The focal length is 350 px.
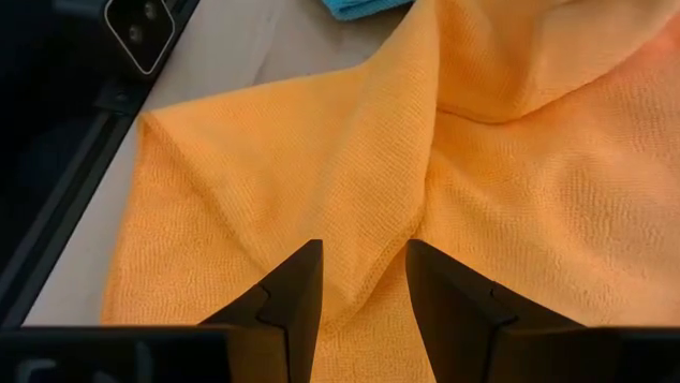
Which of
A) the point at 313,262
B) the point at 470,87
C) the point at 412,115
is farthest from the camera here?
the point at 470,87

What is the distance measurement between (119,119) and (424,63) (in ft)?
0.562

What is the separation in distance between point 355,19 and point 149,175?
0.554ft

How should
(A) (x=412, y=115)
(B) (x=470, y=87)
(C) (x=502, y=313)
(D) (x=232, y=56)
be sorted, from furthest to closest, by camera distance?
1. (D) (x=232, y=56)
2. (B) (x=470, y=87)
3. (A) (x=412, y=115)
4. (C) (x=502, y=313)

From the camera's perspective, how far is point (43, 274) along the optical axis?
0.535 ft

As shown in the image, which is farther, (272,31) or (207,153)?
(272,31)

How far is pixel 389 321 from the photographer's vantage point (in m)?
0.158

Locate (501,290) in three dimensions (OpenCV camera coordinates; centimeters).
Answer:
(3.3, 2.0, 7.2)

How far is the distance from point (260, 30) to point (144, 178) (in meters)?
0.123

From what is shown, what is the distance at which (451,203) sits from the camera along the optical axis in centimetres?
16.9

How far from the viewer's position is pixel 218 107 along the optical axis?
0.195 metres

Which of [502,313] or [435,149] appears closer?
[502,313]

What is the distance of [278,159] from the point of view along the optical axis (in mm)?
185

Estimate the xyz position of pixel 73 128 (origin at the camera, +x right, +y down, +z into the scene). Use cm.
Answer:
(-15.1, -3.6, 19.4)

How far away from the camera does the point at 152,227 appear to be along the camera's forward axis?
176 mm

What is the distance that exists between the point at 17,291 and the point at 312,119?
16.4 centimetres

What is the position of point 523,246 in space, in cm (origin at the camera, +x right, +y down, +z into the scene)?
(8.4, 2.5, 15.8)

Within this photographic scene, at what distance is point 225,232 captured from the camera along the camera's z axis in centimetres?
17.7

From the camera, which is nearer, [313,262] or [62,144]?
[313,262]

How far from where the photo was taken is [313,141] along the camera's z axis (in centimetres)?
18.7

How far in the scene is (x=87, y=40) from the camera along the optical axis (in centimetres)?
17.1

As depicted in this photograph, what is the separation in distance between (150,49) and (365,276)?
6.77 inches

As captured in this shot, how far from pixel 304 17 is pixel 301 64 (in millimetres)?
42
